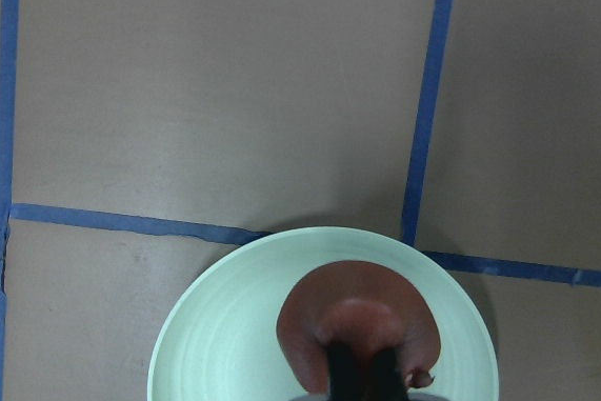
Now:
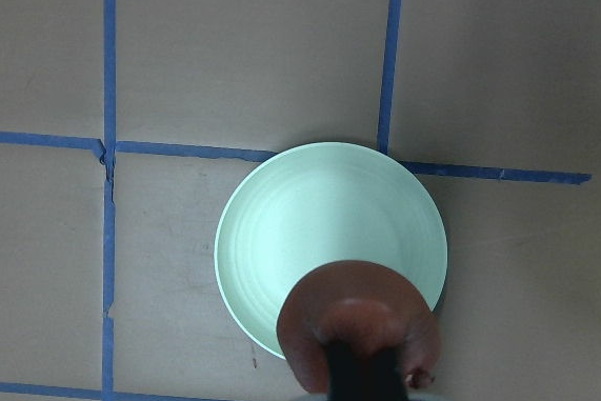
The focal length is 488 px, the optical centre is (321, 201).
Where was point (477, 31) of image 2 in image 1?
[554, 71]
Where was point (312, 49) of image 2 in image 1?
[311, 84]
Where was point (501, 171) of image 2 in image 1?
[576, 272]
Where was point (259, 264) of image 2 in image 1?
[217, 393]
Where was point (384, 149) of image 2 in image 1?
[410, 234]
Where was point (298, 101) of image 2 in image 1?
[287, 158]
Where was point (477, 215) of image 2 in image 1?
[537, 333]
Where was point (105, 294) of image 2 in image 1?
out of view
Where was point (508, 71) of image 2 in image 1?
[595, 131]
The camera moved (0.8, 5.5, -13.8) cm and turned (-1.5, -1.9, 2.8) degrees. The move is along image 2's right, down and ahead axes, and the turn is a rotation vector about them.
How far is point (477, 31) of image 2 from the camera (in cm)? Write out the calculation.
Match in image 1: (554, 71)
Lens distortion: small
Without the rotation = (554, 71) rotated by (1.5, 1.9, -2.8) degrees = (569, 43)
Shift in x = 569 − 477 = 92 px
Pixels from centre = 569 − 321 = 248 px
Depth = (focal length × move right − pixels from centre × move ahead) / shift = (488 × 0.8 − 248 × (-13.8)) / 92 = (390.4 − (-3422.4)) / 92 = 3812.8 / 92 = 41.4 cm
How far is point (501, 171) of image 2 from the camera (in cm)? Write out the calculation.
Match in image 1: (576, 272)
Lens distortion: small
Without the rotation = (576, 272) rotated by (1.5, 1.9, -2.8) degrees = (599, 247)
Shift in x = 599 − 501 = 98 px
Pixels from centre = 599 − 321 = 278 px
Depth = (focal length × move right − pixels from centre × move ahead) / shift = (488 × 0.8 − 278 × (-13.8)) / 98 = (390.4 − (-3836.4)) / 98 = 4226.8 / 98 = 43.1 cm
